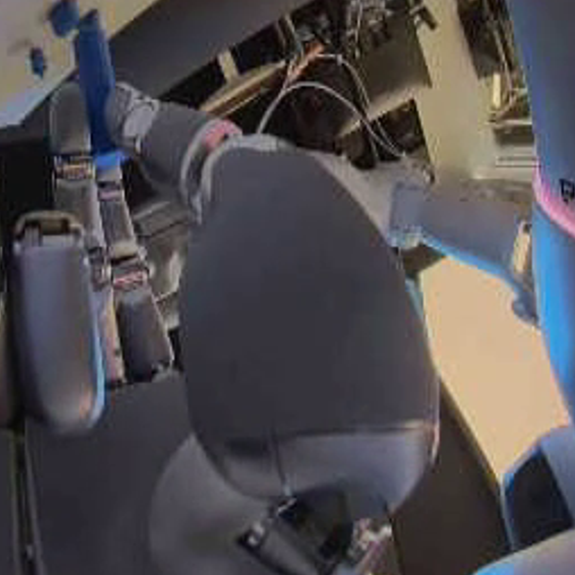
**What is the direct line distance between point (37, 28) and point (170, 35)?
A. 44.5 cm
B. 24.8 cm**
B

**When you look at this picture and think about how far things are from the camera, which would you say is nearer, point (7, 103) or point (415, 69)?
A. point (415, 69)
B. point (7, 103)**
B

**Seen from the camera, which is farther off, point (447, 211) or point (413, 5)?
A. point (447, 211)
B. point (413, 5)**
B

**Between point (7, 103) and point (413, 5), how far is it?
A. 179.8 cm
B. 79.3 cm
C. 119.4 cm**
A

